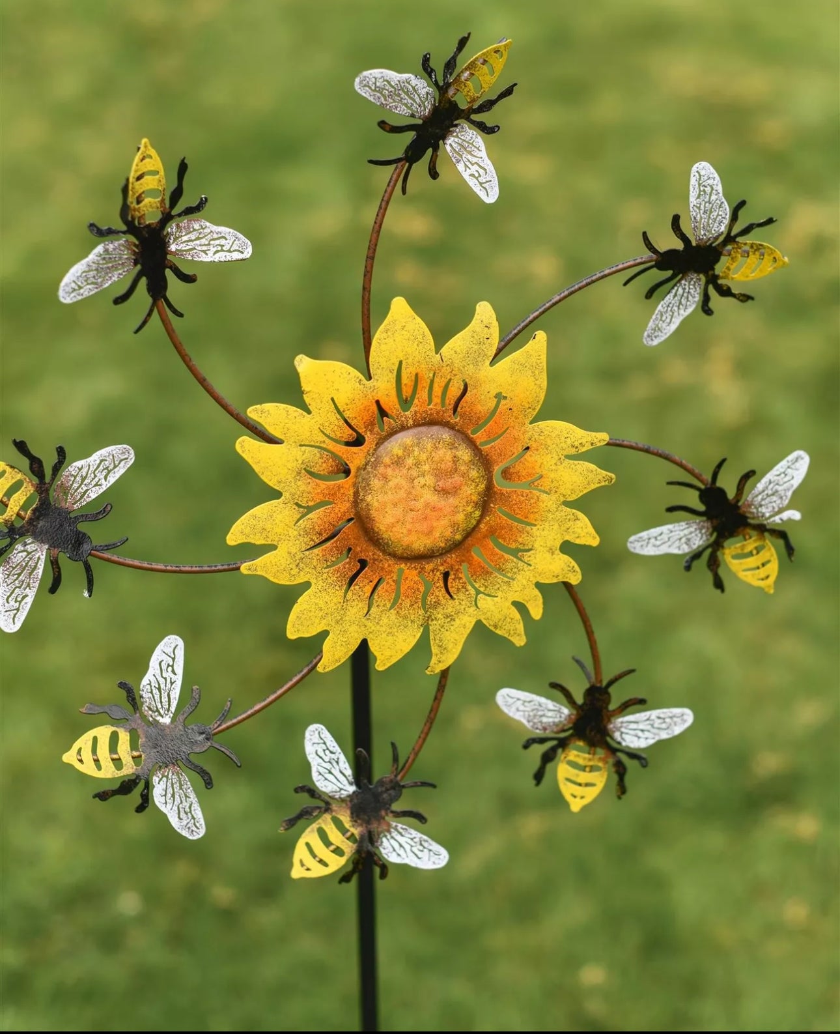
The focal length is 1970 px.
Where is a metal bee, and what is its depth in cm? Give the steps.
Pixel: (152, 743)
Opposite edges: (158, 644), (183, 834)
Apparent span = √((183 − 158)² + (834 − 644)²) = 192 px
Actual span ≈ 11.0 cm
Distance = focal length × actual span ÷ apparent span = 1970 × 11.0 ÷ 192 = 112.9 cm
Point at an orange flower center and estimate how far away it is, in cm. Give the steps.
Pixel: (422, 491)
Opposite edges: (374, 542), (469, 440)
Apparent span = √((469 − 374)² + (542 − 440)²) = 139 px
Actual span ≈ 7.8 cm
Distance = focal length × actual span ÷ apparent span = 1970 × 7.8 ÷ 139 = 110.5 cm
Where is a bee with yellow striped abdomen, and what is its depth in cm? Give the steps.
Pixel: (589, 733)
Opposite edges: (496, 702), (686, 727)
Apparent span = √((686 − 496)² + (727 − 702)²) = 192 px
Actual span ≈ 11.8 cm
Distance = focal length × actual span ÷ apparent span = 1970 × 11.8 ÷ 192 = 121.1 cm
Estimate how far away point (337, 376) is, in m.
1.081
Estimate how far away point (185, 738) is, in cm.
112.4
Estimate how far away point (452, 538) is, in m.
1.120
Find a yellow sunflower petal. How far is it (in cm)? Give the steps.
Pixel: (402, 350)
Opposite edges: (387, 408), (404, 299)
Apparent span = √((404 − 387)² + (408 − 299)²) = 110 px
Actual span ≈ 6.1 cm
Distance = focal length × actual span ÷ apparent span = 1970 × 6.1 ÷ 110 = 109.2 cm
